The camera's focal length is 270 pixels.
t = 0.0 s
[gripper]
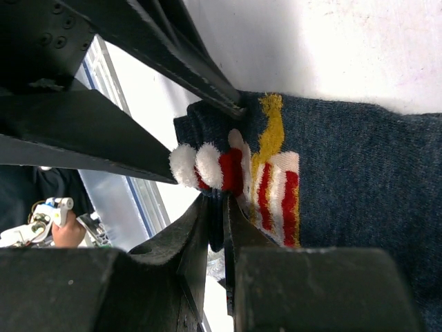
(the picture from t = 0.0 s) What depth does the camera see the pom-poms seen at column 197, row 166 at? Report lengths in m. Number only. 0.125
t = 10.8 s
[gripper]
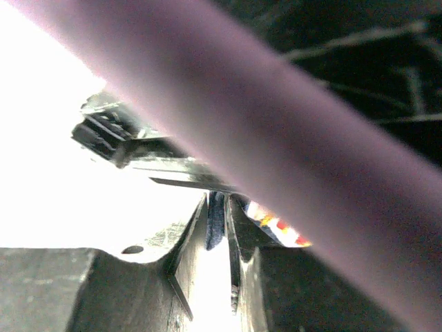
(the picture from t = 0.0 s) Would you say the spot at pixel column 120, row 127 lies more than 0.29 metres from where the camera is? nope
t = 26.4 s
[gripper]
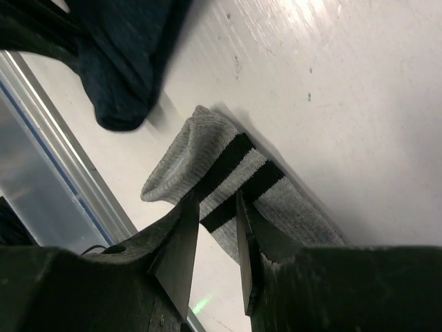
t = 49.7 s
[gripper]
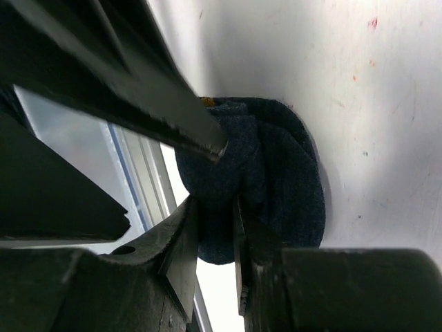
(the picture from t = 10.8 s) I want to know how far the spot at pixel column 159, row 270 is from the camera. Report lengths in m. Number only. 0.049
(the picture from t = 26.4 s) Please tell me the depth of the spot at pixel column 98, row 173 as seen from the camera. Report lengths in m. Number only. 0.260
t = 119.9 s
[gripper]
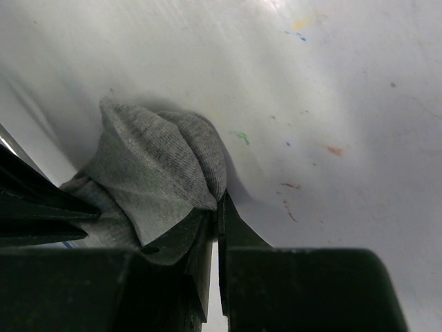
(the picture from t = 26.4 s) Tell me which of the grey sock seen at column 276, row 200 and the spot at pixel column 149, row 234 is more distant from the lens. grey sock seen at column 276, row 200
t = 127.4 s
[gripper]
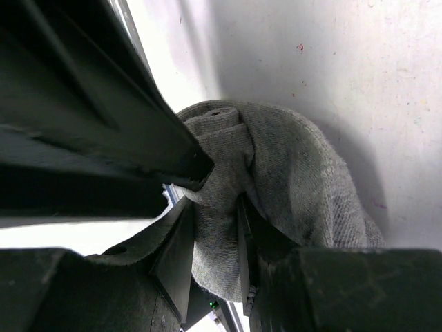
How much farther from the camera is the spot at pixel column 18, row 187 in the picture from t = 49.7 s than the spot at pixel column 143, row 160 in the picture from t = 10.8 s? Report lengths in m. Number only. 0.021
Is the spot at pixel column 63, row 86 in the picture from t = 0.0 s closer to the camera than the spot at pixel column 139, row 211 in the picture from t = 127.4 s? nope
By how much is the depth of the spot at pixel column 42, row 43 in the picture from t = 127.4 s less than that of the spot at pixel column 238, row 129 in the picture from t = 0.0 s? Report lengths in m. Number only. 0.064
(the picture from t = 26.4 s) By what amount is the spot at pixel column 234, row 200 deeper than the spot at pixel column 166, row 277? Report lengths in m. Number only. 0.073
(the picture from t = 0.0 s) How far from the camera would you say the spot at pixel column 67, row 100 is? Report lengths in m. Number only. 0.120
